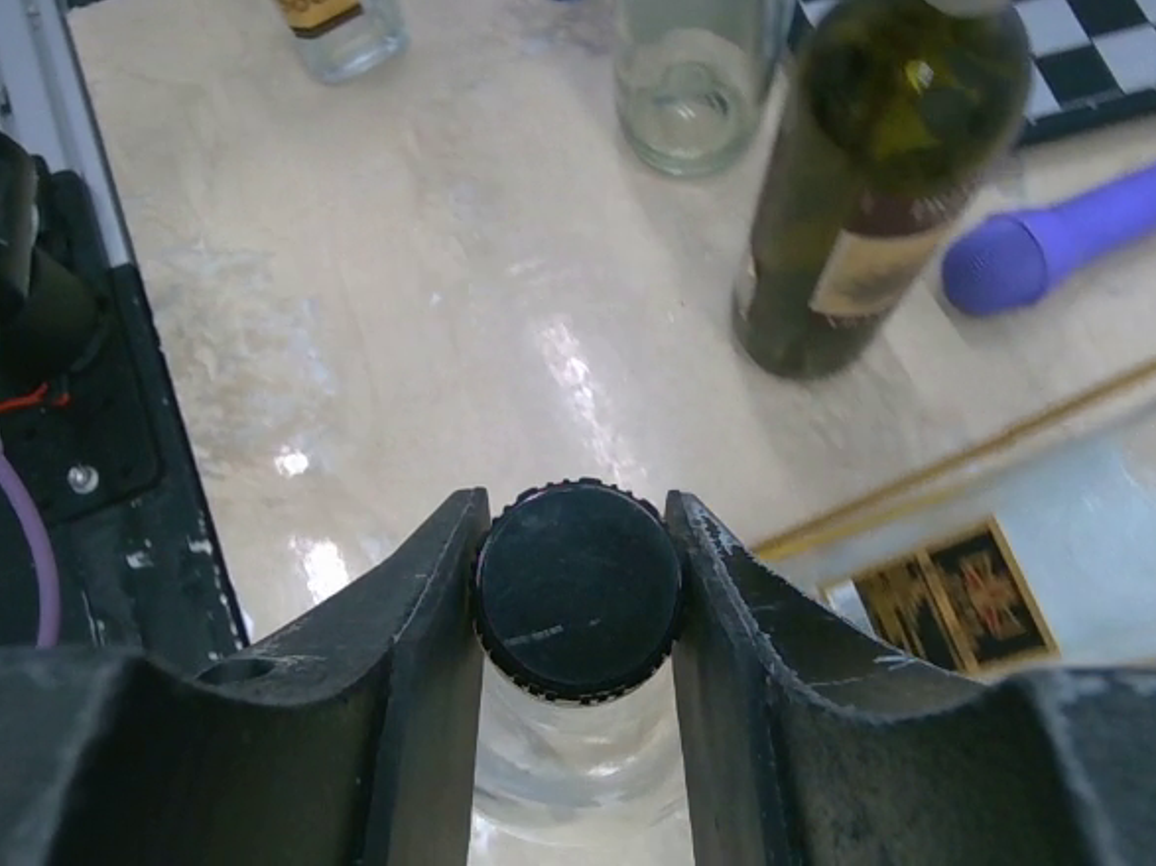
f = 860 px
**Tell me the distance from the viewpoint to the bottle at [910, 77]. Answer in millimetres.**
243 millimetres.

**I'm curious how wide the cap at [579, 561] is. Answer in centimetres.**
2.6 centimetres.

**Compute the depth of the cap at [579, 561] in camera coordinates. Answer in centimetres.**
11.0 centimetres.

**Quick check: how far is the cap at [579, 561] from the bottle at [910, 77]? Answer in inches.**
7.8 inches.

